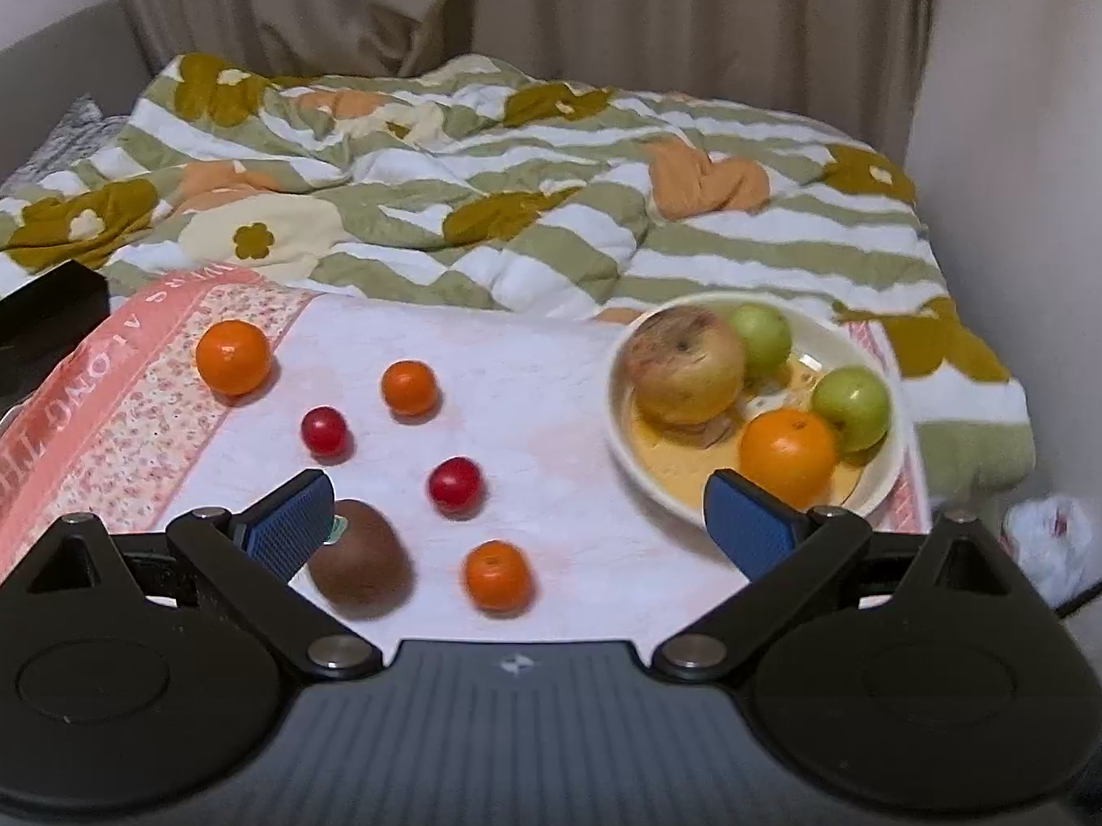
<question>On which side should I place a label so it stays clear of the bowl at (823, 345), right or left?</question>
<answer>left</answer>
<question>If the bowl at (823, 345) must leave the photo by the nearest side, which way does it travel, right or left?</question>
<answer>right</answer>
